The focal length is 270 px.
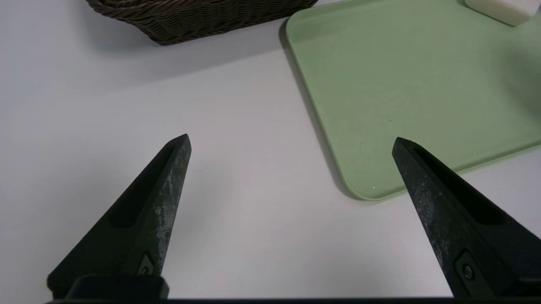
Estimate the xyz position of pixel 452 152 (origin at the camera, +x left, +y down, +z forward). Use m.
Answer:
(-0.220, -0.002, 0.326)

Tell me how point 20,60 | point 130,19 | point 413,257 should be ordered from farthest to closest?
point 20,60 → point 413,257 → point 130,19

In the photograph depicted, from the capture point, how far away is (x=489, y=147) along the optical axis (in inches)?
12.98

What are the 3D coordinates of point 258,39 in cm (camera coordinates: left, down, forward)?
(1.6, -15.5, 36.9)

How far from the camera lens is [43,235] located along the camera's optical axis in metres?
0.289

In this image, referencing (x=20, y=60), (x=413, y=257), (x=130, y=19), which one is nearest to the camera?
(x=130, y=19)

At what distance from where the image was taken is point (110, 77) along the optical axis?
0.346 meters

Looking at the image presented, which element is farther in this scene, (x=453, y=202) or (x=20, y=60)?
(x=20, y=60)

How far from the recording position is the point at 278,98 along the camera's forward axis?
0.344 meters

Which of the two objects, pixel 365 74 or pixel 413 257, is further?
pixel 365 74

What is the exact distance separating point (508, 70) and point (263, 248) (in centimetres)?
39.7

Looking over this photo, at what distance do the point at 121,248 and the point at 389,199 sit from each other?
29.9cm

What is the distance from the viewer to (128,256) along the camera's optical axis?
0.067m

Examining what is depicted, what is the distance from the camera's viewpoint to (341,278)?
0.935 feet

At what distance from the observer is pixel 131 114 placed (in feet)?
1.088

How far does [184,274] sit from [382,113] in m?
0.294

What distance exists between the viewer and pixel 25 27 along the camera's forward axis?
1.196 feet

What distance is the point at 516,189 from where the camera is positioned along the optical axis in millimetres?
317

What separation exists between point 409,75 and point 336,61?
3.85 inches

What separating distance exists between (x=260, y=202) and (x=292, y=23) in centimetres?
24.4

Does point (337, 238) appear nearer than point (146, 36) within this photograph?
Yes

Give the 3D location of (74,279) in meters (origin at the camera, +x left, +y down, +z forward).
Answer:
(0.044, 0.028, 0.061)

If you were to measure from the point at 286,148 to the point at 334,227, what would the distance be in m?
0.104
